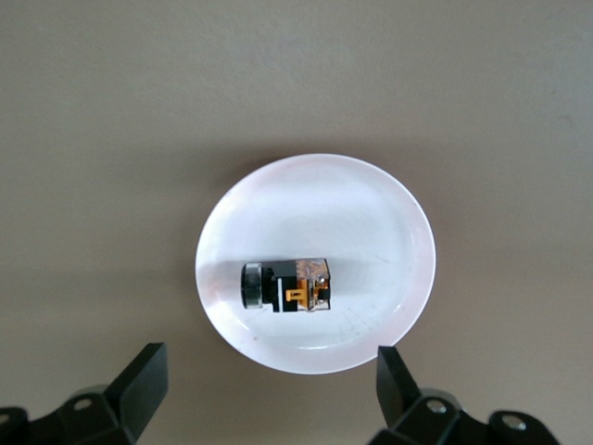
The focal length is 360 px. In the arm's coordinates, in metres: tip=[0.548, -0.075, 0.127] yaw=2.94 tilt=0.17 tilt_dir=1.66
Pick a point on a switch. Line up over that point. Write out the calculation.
Switch: at (288, 286)
Going straight down, the gripper lands at: (275, 262)
Offset right in the picture ≈ 0.008 m
Offset up in the picture ≈ -0.012 m
Picture right, in the arm's axes = (cos(yaw), sin(yaw)) = (cos(2.94), sin(2.94)) = (-0.980, 0.200)
Picture up, in the arm's axes = (-sin(yaw), cos(yaw)) = (-0.200, -0.980)
Move = offset right × picture right + offset up × picture up = 0.008 × (-0.980, 0.200) + (-0.012) × (-0.200, -0.980) = (-0.005, 0.013) m
Target = tip + move = (0.548, -0.075) + (-0.005, 0.013) = (0.543, -0.062) m
Length of the move = √((-0.005)² + 0.013²) = 0.014 m
Lined up already (within 0.02 m)? 0.014 < 0.02, so yes
